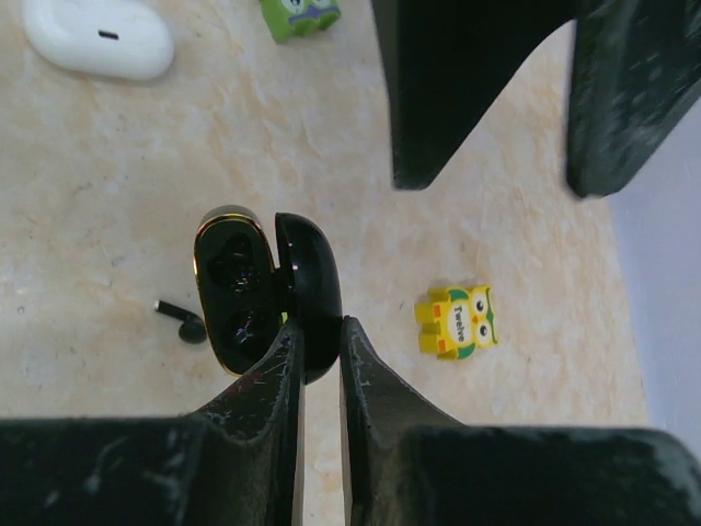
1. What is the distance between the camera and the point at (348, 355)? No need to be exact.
Approximately 11cm.
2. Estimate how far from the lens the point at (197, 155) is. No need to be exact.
Approximately 27cm.
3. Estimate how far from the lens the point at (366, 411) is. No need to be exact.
Approximately 8cm.
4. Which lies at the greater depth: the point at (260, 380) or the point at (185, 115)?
The point at (185, 115).
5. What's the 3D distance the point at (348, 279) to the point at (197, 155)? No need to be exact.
Approximately 12cm.
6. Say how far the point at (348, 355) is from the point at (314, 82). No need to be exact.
Approximately 25cm.
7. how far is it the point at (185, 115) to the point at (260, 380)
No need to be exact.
Approximately 21cm.
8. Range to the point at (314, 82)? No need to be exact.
Approximately 32cm.
